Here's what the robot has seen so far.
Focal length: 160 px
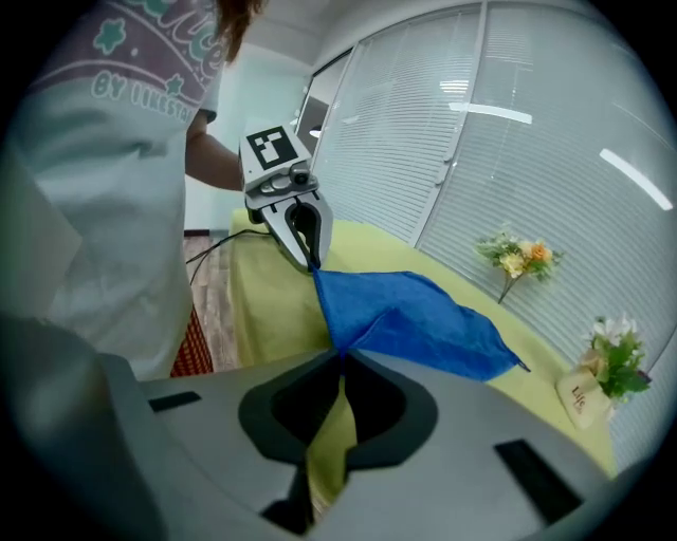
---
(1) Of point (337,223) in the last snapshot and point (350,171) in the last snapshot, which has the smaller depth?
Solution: point (337,223) in the last snapshot
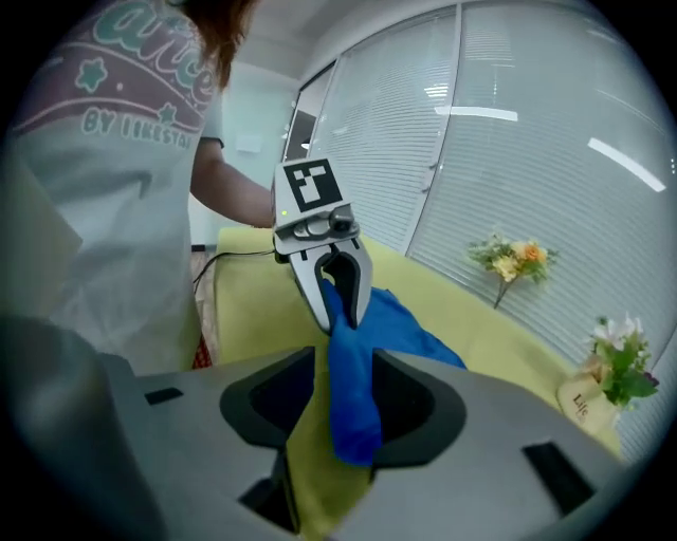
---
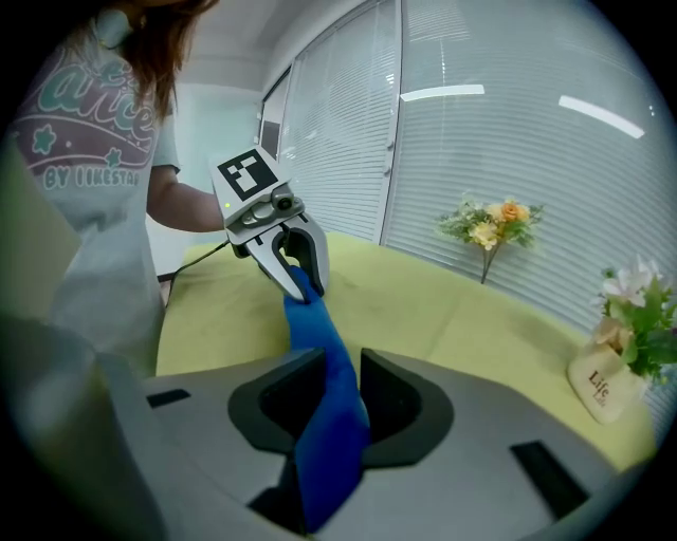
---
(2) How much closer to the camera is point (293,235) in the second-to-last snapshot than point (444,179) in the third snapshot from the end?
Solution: 31.9 centimeters
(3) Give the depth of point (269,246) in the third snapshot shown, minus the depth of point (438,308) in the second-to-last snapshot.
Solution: -11.7 centimeters
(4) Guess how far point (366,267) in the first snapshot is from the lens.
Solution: 31.6 centimeters
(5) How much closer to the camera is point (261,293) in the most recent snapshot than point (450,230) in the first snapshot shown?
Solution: 28.8 centimeters
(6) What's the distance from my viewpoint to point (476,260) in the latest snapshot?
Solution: 37.5 centimeters
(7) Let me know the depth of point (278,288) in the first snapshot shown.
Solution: 18.5 centimeters
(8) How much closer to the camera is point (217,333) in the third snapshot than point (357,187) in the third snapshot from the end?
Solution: 72.3 centimeters
